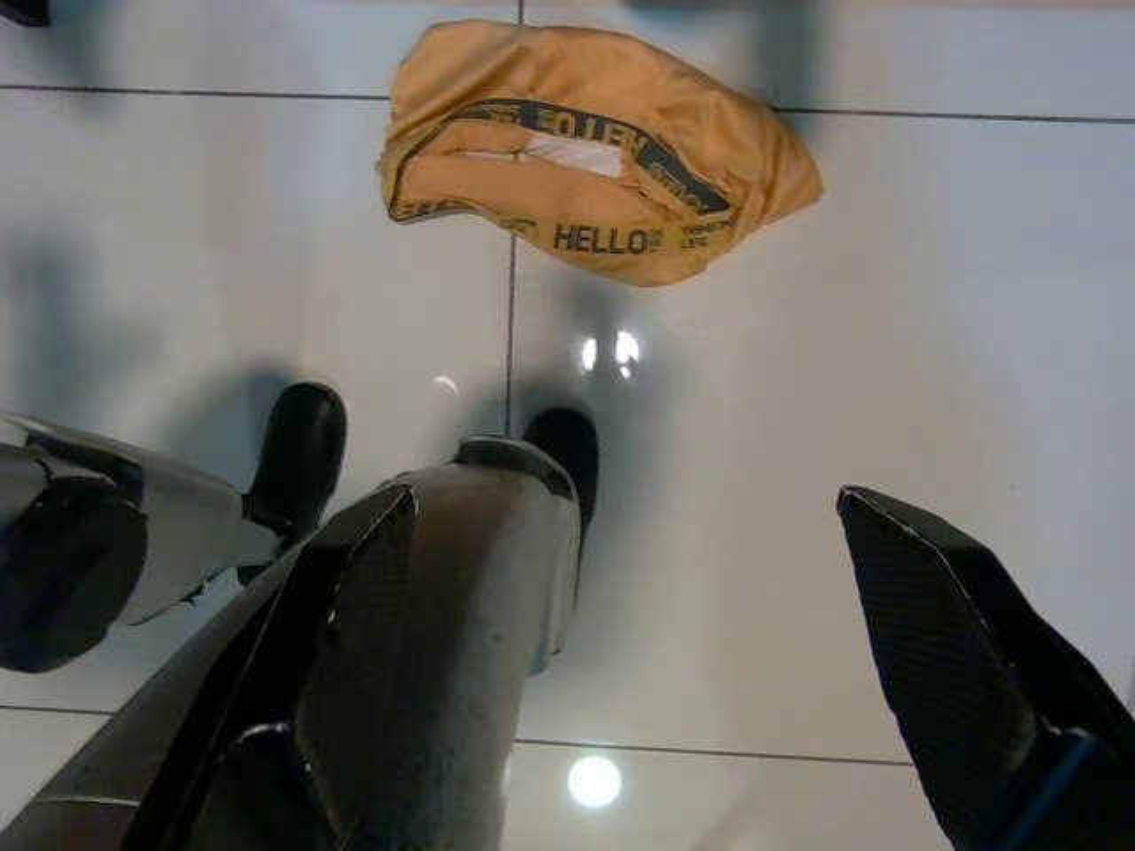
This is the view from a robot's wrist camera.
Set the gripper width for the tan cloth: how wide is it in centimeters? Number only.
18.5
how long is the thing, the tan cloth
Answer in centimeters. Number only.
35.1
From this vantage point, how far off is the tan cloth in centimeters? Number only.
58.3
